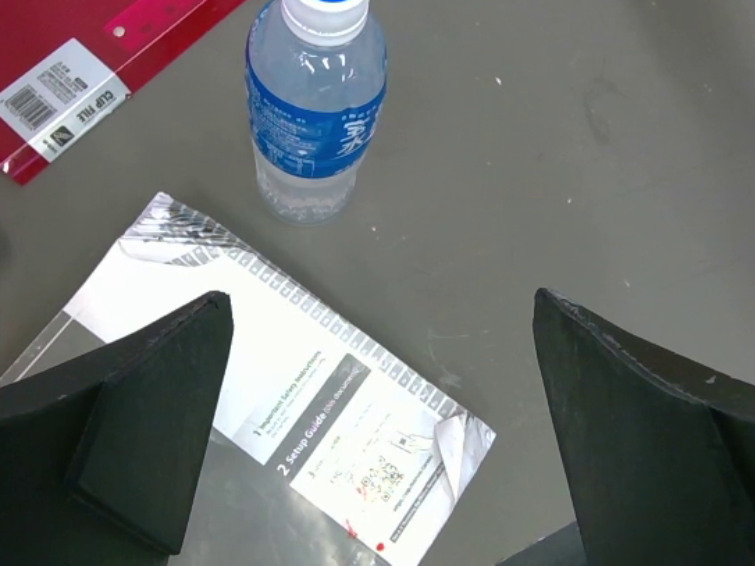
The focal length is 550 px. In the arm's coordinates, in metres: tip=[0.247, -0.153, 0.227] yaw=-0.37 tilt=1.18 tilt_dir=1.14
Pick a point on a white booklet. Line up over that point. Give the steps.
White booklet: pixel (337, 419)
Spot straight below the gripper: (335, 359)
Offset right in the image: about 0.002 m
Offset up in the image: about -0.035 m
Image right, in the arm's axes = (cos(yaw), sin(yaw)) = (cos(-0.37), sin(-0.37)) = (0.932, -0.362)
Image up, in the arm's axes = (-sin(yaw), cos(yaw)) = (0.362, 0.932)
Move = offset right * image right + offset up * image up = 0.002 * (0.932, -0.362) + (-0.035) * (0.362, 0.932) = (-0.011, -0.033) m
Target = tip + move = (0.247, -0.153) + (-0.011, -0.033) = (0.236, -0.186) m
Length of the move = sqrt((-0.011)^2 + (-0.033)^2) = 0.035 m
Already lined up (within 0.02 m)? 0.035 >= 0.02, so no
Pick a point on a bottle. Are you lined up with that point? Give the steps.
Bottle: pixel (316, 45)
Spot straight below the gripper: (335, 359)
Offset right in the image: about -0.021 m
Offset up in the image: about 0.095 m
Image right, in the arm's axes = (cos(yaw), sin(yaw)) = (cos(-0.37), sin(-0.37)) = (0.932, -0.362)
Image up, in the arm's axes = (-sin(yaw), cos(yaw)) = (0.362, 0.932)
Move = offset right * image right + offset up * image up = -0.021 * (0.932, -0.362) + 0.095 * (0.362, 0.932) = (0.015, 0.096) m
Target = tip + move = (0.247, -0.153) + (0.015, 0.096) = (0.262, -0.057) m
Length of the move = sqrt(0.015^2 + 0.096^2) = 0.097 m
Lined up (within 0.02 m)? 0.097 >= 0.02, so no
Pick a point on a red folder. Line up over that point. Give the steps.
Red folder: pixel (61, 3)
Spot straight below the gripper: (335, 359)
Offset right in the image: about -0.197 m
Offset up in the image: about 0.237 m
Image right, in the arm's axes = (cos(yaw), sin(yaw)) = (cos(-0.37), sin(-0.37)) = (0.932, -0.362)
Image up, in the arm's axes = (-sin(yaw), cos(yaw)) = (0.362, 0.932)
Move = offset right * image right + offset up * image up = -0.197 * (0.932, -0.362) + 0.237 * (0.362, 0.932) = (-0.098, 0.292) m
Target = tip + move = (0.247, -0.153) + (-0.098, 0.292) = (0.149, 0.139) m
Length of the move = sqrt((-0.098)^2 + 0.292^2) = 0.308 m
Already lined up (within 0.02 m)? 0.308 >= 0.02, so no
